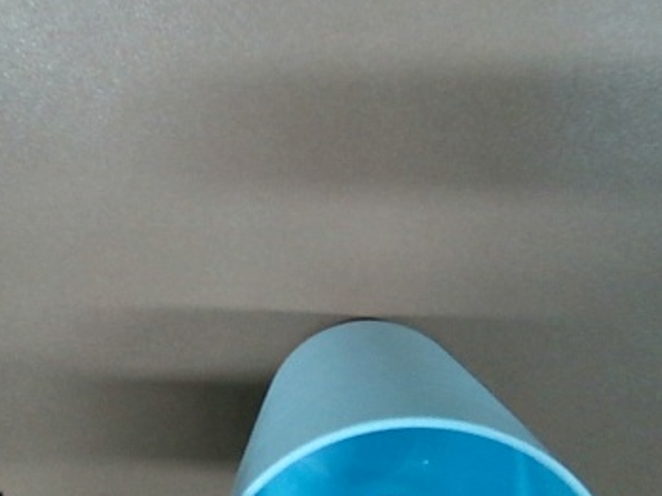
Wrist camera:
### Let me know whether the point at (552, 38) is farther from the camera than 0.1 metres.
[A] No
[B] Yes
[B]

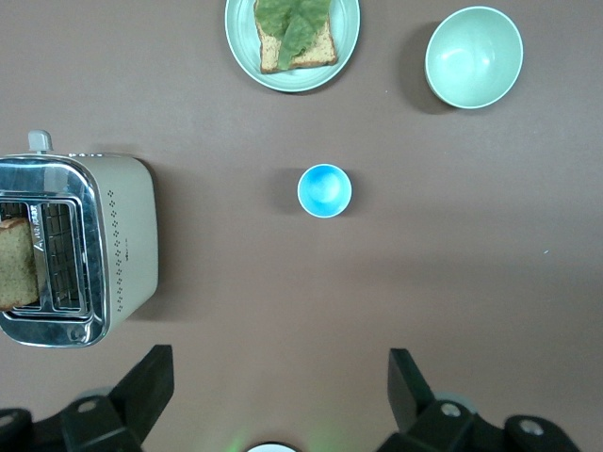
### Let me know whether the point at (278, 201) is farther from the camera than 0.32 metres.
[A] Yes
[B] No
[A]

